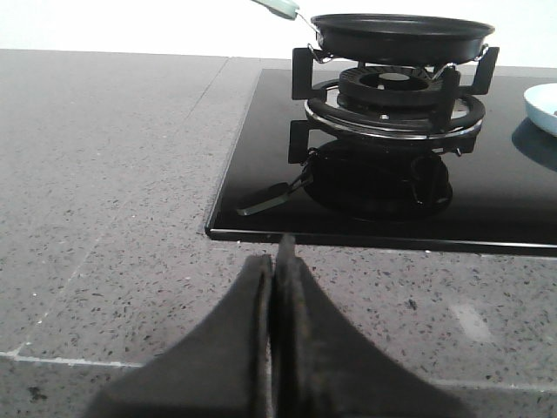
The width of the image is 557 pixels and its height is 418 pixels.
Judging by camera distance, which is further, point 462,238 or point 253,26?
point 253,26

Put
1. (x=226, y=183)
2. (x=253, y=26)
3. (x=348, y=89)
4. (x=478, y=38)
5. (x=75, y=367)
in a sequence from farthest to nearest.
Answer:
(x=253, y=26)
(x=348, y=89)
(x=478, y=38)
(x=226, y=183)
(x=75, y=367)

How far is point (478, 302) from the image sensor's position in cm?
20.5

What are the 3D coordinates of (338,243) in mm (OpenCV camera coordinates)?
(34, 31, 245)

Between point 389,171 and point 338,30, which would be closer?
point 389,171

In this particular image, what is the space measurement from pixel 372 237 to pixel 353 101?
0.201 meters

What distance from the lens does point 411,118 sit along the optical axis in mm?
388

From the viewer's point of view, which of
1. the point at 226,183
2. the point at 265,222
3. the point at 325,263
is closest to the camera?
the point at 325,263

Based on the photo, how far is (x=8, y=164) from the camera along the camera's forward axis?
1.079 feet

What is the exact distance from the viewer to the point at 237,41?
0.689 metres

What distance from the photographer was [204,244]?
242 millimetres

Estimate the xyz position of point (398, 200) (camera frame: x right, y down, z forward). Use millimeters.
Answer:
(78, 7, 281)

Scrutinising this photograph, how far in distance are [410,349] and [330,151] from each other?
0.656 ft

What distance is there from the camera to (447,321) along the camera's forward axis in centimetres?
19.4

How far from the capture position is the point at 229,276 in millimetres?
218

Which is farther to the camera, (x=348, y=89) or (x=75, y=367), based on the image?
(x=348, y=89)

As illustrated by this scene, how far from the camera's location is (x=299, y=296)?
0.095 meters

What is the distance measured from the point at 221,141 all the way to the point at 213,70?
0.270 metres

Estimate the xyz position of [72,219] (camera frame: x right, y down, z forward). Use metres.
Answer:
(-0.126, 0.018, 0.262)

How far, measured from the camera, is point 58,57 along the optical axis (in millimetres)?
664

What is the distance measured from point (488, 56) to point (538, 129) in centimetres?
9.3

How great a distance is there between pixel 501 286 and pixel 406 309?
55 mm

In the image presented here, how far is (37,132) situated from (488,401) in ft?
1.296
